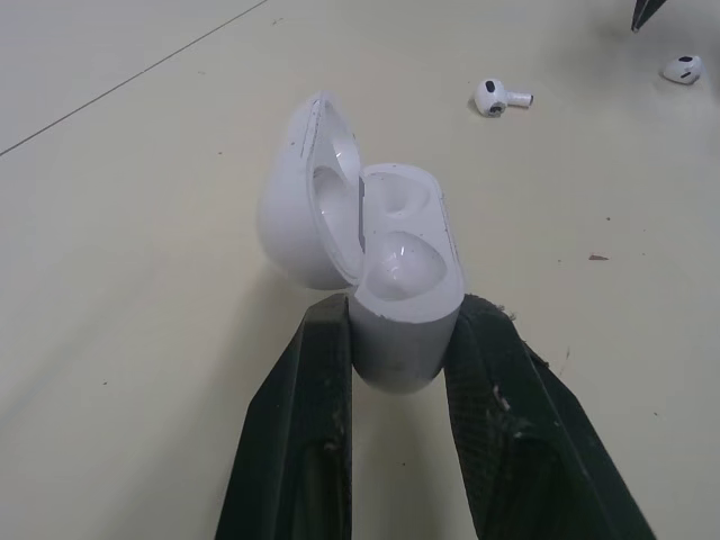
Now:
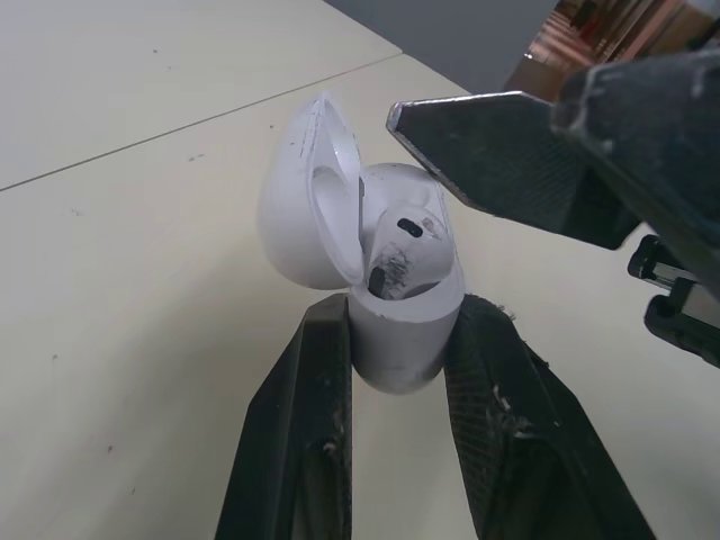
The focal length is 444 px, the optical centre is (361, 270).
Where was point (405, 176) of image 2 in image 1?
moved
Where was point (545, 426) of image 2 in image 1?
on the gripper
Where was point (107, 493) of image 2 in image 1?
hidden
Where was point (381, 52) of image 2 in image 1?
out of view
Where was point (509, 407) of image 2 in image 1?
on the gripper
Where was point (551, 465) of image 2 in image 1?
on the gripper
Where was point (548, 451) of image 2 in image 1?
on the gripper
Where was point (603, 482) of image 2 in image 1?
on the gripper
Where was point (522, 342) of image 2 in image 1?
on the gripper
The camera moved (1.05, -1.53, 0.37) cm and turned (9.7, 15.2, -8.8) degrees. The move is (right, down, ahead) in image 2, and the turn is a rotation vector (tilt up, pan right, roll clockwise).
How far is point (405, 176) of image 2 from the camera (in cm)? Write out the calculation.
Same point in image 1: it moved, so can't triangulate
Depth ≈ 8.8 cm
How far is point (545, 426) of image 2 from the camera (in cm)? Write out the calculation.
Same point in image 1: it moves with the camera, so can't triangulate
Depth ≈ 6.0 cm
